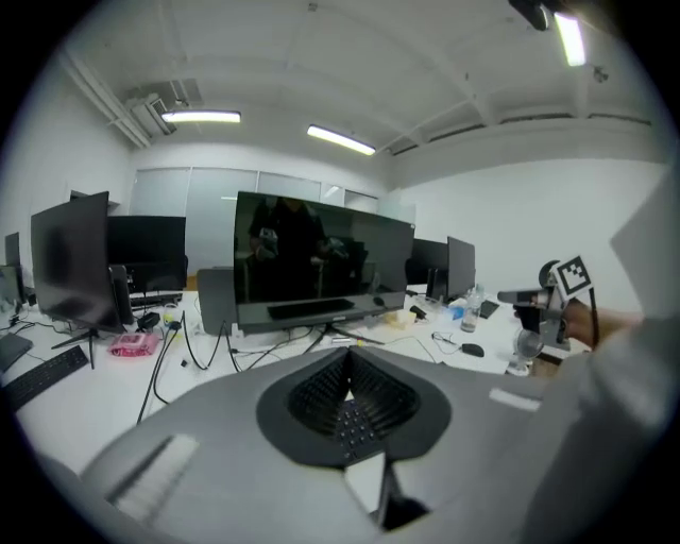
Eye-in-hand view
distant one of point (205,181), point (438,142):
point (438,142)
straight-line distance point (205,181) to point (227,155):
1.9 feet
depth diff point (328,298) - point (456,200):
-5.5 feet
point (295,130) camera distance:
7.9 feet
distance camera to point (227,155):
6.6 feet
